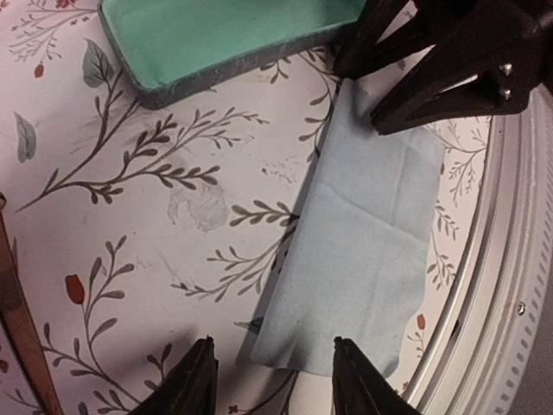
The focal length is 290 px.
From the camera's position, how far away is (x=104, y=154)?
10.2 cm

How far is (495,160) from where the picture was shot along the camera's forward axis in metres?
0.174

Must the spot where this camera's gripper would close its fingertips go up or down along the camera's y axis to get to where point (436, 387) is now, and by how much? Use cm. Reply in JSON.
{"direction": "down", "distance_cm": 5.0}

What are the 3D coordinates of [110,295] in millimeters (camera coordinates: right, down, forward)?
(-60, 33, 93)

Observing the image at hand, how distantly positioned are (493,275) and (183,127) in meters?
0.200

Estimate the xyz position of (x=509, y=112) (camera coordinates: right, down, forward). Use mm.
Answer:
(110, -42, 103)

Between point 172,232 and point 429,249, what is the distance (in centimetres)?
12.4

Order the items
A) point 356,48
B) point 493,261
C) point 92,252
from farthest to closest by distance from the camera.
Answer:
point 493,261 > point 356,48 > point 92,252

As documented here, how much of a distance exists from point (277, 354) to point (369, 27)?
14.6cm

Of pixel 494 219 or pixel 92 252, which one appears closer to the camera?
pixel 92 252

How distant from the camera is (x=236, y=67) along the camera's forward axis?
11.7cm

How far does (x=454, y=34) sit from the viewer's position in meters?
0.079

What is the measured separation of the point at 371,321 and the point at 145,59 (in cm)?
15.4

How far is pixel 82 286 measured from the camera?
0.295ft

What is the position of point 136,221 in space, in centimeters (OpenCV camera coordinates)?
(-5.1, 0.7, 10.1)

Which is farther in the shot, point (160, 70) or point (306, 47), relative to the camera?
point (306, 47)

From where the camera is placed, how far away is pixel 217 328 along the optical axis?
0.102 metres

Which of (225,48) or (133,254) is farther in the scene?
(225,48)

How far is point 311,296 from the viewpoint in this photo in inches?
4.50

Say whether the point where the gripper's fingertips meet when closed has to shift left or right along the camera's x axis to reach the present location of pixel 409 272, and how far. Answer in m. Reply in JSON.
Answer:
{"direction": "right", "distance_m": 0.065}

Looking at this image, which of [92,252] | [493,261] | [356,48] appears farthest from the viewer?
[493,261]

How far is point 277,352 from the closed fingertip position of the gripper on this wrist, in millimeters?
13

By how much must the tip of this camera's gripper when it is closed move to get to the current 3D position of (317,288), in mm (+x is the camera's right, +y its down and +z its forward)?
(17, -17, 22)

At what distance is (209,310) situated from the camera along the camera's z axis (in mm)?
102

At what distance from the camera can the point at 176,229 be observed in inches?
4.13

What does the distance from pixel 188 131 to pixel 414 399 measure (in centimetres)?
17.0

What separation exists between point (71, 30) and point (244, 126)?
0.344 ft
